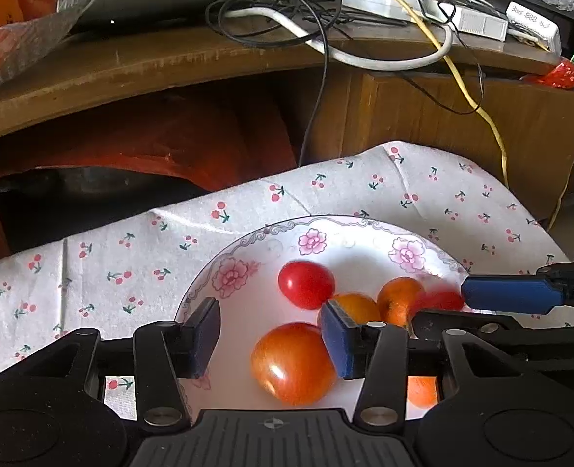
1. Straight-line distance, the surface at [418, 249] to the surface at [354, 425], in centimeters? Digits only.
18.8
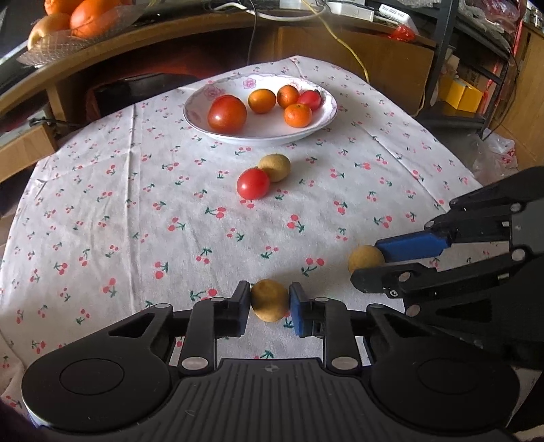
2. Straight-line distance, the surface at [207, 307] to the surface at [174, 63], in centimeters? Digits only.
44.8
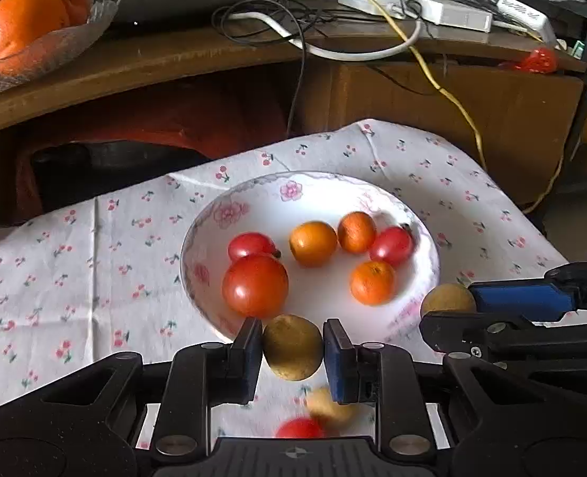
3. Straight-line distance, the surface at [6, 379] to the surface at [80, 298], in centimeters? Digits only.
9.0
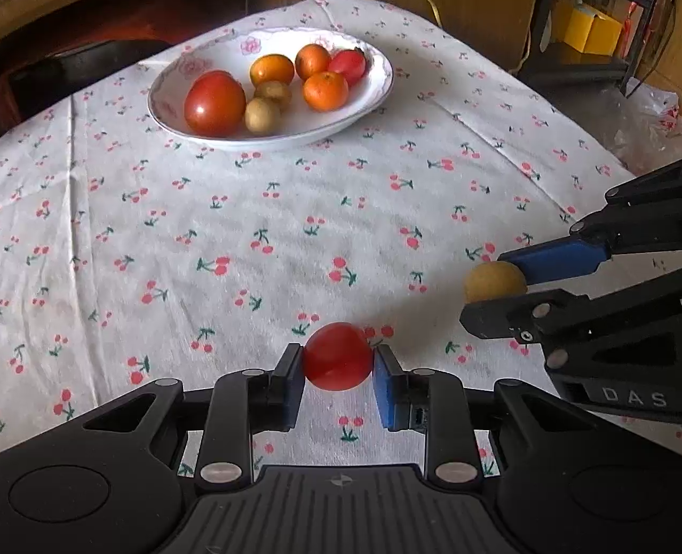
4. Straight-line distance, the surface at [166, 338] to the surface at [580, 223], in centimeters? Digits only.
19.8
